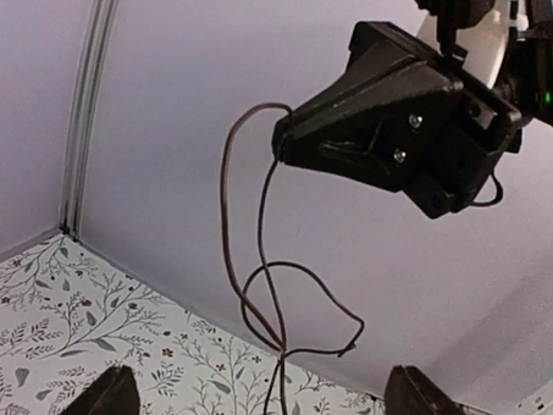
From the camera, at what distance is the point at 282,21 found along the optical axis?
1.728 feet

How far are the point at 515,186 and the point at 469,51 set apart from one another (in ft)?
1.267

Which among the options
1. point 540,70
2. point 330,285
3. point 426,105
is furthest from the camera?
point 330,285

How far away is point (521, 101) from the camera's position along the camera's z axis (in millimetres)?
227

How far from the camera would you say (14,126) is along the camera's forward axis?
542 mm

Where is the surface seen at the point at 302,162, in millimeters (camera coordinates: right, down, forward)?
(11, -19, 173)

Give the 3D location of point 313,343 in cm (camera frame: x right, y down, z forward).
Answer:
(6.2, 22.8, 67.2)

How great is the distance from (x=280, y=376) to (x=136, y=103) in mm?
487

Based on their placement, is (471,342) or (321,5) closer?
(321,5)

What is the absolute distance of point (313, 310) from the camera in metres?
0.651

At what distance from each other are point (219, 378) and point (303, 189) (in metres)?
0.295

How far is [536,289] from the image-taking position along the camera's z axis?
0.524 metres

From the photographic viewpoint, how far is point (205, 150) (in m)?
0.626

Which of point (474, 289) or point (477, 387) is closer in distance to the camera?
point (474, 289)

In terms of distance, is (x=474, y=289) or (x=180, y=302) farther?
(x=180, y=302)

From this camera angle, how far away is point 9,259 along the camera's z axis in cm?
59.2

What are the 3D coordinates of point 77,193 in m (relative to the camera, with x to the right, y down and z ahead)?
(-0.378, -0.023, 0.730)

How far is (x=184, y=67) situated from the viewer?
595mm

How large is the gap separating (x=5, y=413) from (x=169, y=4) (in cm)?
60.7

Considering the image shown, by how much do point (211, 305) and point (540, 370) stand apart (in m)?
0.574

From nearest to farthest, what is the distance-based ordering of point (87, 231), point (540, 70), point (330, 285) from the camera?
point (540, 70)
point (330, 285)
point (87, 231)

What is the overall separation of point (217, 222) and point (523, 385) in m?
0.583

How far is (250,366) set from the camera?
1.935ft
